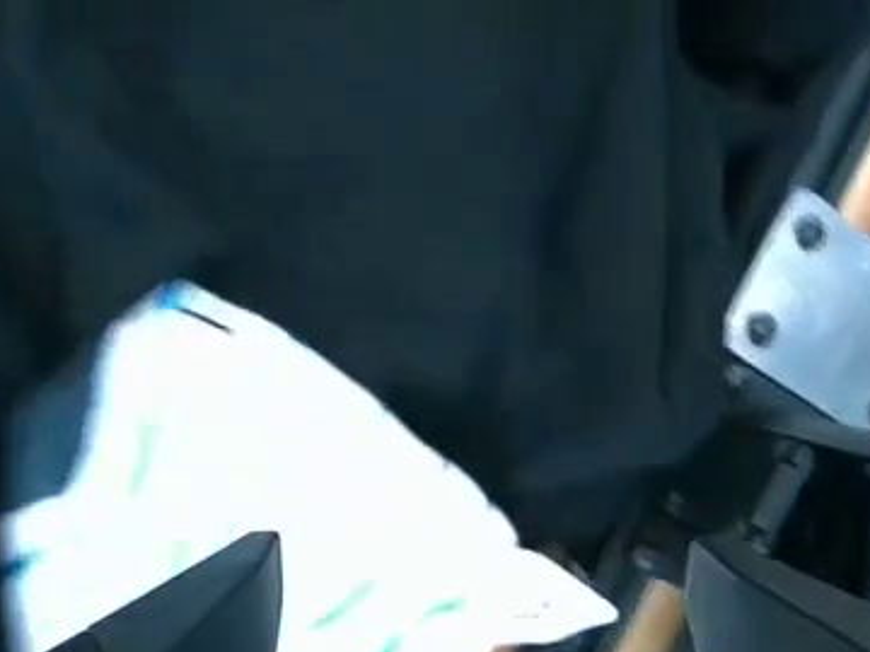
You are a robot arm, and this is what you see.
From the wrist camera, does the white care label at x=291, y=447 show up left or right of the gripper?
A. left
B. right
A.
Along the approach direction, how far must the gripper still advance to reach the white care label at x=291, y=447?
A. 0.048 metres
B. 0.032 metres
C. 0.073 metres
A.
